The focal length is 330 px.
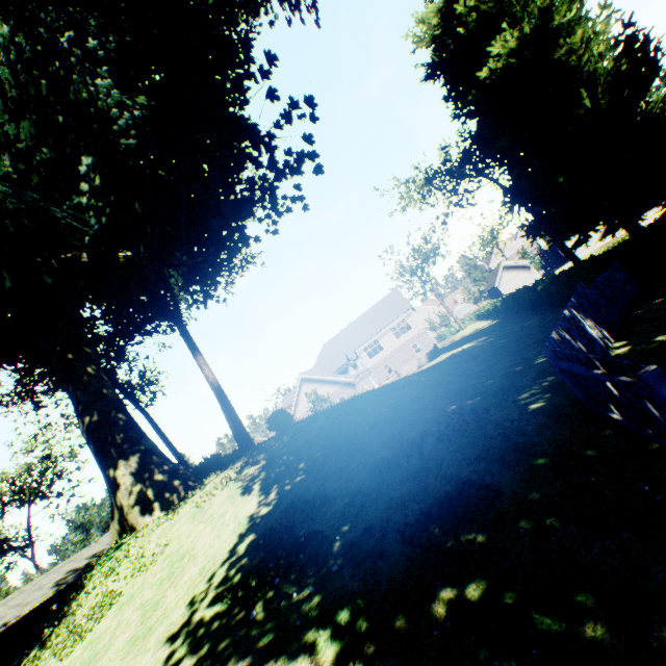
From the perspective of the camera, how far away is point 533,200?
79.0ft

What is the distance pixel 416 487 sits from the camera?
5.59 metres

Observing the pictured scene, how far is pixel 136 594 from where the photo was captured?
8180 millimetres

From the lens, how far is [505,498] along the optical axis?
4137 millimetres

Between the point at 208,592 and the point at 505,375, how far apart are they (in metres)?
8.77

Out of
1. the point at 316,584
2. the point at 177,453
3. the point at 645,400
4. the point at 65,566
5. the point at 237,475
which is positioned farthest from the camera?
the point at 65,566

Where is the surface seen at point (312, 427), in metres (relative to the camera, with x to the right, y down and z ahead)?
(-0.78, 3.63, 12.84)

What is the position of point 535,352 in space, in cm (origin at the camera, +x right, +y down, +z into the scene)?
(659, 63, 1084)

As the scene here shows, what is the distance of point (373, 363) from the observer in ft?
163

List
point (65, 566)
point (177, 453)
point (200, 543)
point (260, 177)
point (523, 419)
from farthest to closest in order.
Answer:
point (65, 566)
point (177, 453)
point (260, 177)
point (200, 543)
point (523, 419)

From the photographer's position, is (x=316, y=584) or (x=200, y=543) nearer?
(x=316, y=584)

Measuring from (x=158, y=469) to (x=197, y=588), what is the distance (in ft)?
27.9

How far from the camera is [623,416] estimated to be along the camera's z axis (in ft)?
13.1

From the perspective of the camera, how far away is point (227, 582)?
6285 millimetres

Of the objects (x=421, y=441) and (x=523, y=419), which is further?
(x=421, y=441)

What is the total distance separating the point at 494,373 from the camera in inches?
416

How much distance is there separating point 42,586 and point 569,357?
161ft

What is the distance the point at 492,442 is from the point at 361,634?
11.5 feet

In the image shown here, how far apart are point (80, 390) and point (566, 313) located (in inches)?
675

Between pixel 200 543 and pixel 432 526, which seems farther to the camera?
pixel 200 543

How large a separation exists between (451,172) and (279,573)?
2960 centimetres

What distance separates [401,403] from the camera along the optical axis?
1160 cm

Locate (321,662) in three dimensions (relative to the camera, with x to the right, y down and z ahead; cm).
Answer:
(-12, 331, 335)
